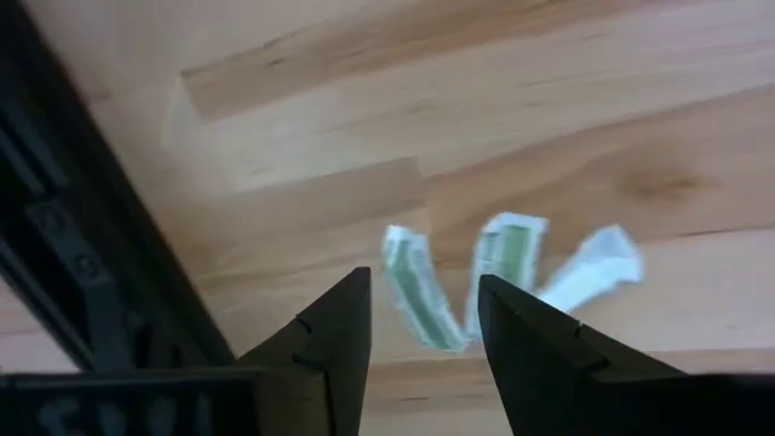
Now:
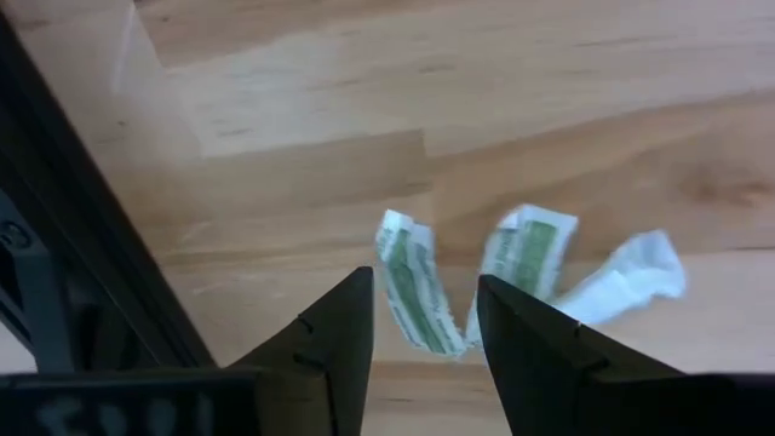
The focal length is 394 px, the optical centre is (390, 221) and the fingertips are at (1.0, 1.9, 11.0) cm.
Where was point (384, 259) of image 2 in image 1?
[390, 266]
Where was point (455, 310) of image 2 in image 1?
[454, 308]
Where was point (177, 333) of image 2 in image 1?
[213, 349]
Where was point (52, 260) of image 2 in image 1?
[117, 287]
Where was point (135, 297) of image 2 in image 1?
[178, 318]
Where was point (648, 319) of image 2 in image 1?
[616, 303]
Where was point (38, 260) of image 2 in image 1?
[104, 288]
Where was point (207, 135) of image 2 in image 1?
[239, 174]
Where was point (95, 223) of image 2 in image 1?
[145, 255]
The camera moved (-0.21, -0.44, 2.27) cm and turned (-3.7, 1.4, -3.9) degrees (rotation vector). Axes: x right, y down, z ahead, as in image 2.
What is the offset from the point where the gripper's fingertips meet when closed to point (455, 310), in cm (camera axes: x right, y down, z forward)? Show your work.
Match in image 1: (454, 308)
Lens distortion: small
With the camera's turn undone = (454, 308) rotated by (3.7, -1.4, 3.9) degrees = (438, 285)
Shift in y = 285 - 310 = -25 px
Pixels from centre = 285 - 221 = 64 px
Depth = (focal length * move down - pixels from centre * move ahead) / shift = (394 * (-0.44) - 64 * 2.27) / (-25) = (-173.36 - 145.28) / (-25) = -318.64 / (-25) = 12.7 cm
Right of the camera = (x - centre x) * depth / focal length = (455 - 390) * 12.7 / 394 = 2.1 cm
Down from the camera = (y - centre y) * depth / focal length = (310 - 221) * 12.7 / 394 = 2.9 cm
Offset = (right, down, depth) - fingertips = (2.1, 2.9, 12.7) - (1.0, 1.9, 11.0) = (1.1, 1.0, 1.7) cm
Between the fingers? maybe
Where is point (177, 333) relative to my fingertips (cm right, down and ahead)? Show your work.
Match in image 1: (213, 349)
Lens distortion: small
With the camera's turn undone = (213, 349) rotated by (3.7, -1.4, 3.9) degrees = (197, 310)
Shift in y = 310 - 333 = -23 px
Pixels from centre = 310 - 221 = 89 px
Depth = (focal length * move down - pixels from centre * move ahead) / shift = (394 * (-0.44) - 89 * 2.27) / (-23) = (-173.36 - 202.03) / (-23) = -375.39 / (-23) = 16.3 cm
Right of the camera = (x - centre x) * depth / focal length = (177 - 390) * 16.3 / 394 = -8.8 cm
Down from the camera = (y - centre y) * depth / focal length = (333 - 221) * 16.3 / 394 = 4.6 cm
Offset = (right, down, depth) - fingertips = (-8.8, 4.6, 16.3) - (1.0, 1.9, 11.0) = (-9.8, 2.7, 5.3) cm
Between the fingers? no
